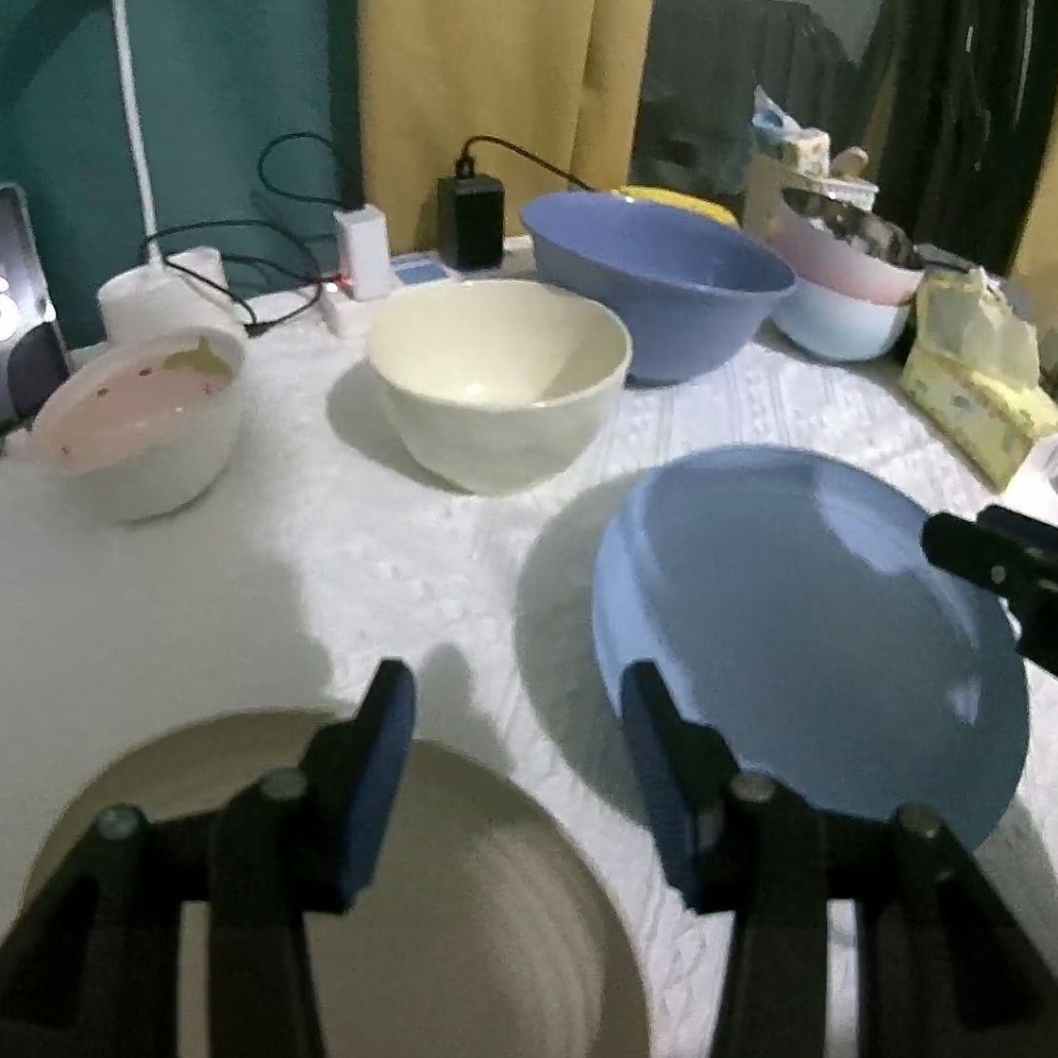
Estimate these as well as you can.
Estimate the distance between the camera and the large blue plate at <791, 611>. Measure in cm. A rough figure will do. 22
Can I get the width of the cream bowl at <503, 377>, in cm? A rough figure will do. 10
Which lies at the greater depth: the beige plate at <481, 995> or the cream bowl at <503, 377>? cream bowl
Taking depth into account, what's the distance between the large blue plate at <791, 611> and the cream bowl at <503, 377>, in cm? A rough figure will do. 19
